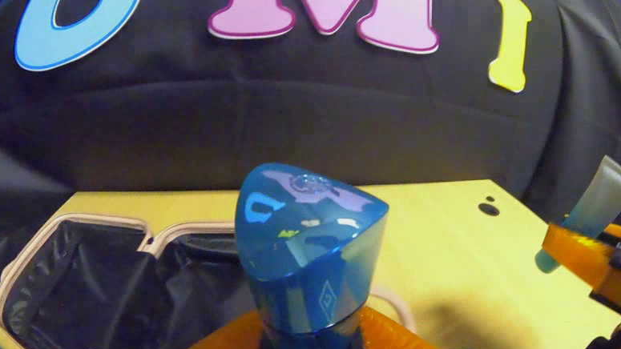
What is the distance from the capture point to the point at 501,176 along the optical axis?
578mm

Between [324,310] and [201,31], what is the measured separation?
1.209 ft

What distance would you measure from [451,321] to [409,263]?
0.126 m

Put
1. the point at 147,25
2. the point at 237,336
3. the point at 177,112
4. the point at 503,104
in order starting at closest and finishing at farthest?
the point at 237,336, the point at 147,25, the point at 177,112, the point at 503,104

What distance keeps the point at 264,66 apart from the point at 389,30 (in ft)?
0.643

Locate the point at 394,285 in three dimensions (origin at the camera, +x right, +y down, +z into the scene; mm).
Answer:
(116, 173, 309)

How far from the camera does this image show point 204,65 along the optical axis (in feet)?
1.004

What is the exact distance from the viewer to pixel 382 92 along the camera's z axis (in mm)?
387

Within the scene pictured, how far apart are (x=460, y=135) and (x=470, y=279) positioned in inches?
13.04

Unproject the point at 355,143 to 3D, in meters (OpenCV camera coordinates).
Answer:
(0.079, -0.062, 0.446)

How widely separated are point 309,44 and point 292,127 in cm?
15.1

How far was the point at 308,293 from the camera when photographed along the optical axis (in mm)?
59

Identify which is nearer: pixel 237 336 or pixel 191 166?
pixel 237 336

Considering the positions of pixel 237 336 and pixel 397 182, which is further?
pixel 397 182

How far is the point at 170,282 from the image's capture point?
0.236 meters

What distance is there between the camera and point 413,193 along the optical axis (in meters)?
0.533

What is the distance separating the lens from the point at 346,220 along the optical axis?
6.3cm

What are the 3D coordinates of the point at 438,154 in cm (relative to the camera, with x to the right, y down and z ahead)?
(27.1, -5.1, 49.5)

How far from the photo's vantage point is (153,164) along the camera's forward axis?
0.392 metres

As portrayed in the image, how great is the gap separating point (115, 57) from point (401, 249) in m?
0.557

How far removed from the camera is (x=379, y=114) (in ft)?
1.350

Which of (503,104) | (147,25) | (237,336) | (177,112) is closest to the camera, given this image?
(237,336)

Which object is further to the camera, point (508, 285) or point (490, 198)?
point (490, 198)
